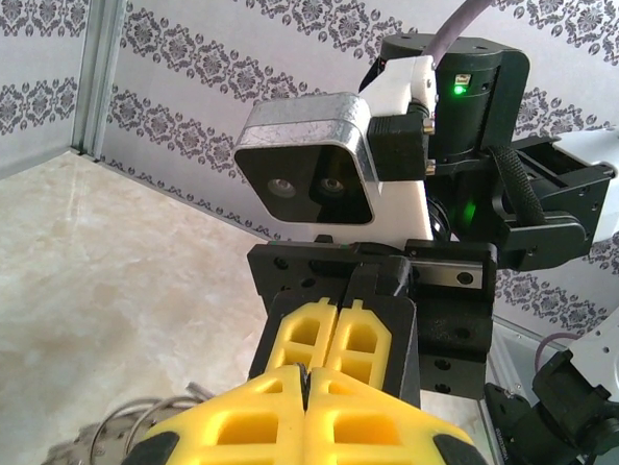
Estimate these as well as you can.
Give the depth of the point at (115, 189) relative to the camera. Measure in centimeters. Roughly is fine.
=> 62 cm.
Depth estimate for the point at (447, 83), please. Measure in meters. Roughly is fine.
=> 0.18 m.
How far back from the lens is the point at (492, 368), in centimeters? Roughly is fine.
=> 63 cm.
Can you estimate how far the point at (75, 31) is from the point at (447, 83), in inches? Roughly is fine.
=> 25 in.
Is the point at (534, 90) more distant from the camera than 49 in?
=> No.
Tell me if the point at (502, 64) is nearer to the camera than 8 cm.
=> No.
